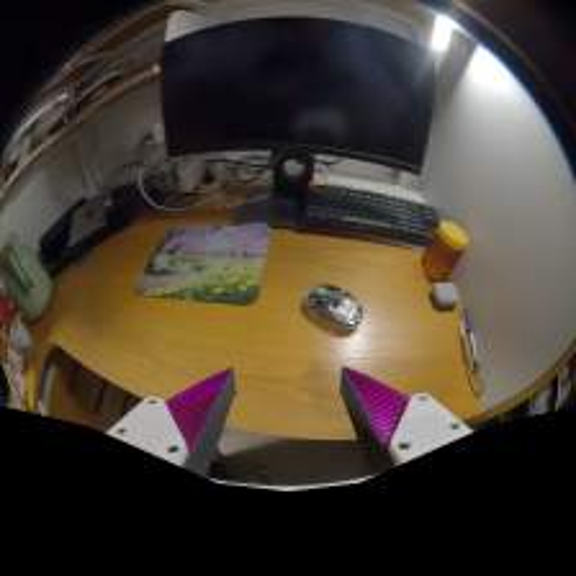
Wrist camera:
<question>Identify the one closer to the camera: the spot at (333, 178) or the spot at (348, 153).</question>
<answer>spot at (348, 153)</answer>
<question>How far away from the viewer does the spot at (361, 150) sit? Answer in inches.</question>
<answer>14.2</answer>
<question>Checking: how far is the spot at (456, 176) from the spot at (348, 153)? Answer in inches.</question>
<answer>11.6</answer>
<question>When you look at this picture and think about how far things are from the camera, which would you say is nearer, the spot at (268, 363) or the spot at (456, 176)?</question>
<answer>spot at (268, 363)</answer>
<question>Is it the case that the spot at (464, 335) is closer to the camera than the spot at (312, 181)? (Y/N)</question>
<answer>Y</answer>
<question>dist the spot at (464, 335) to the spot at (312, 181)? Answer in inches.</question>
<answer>19.6</answer>
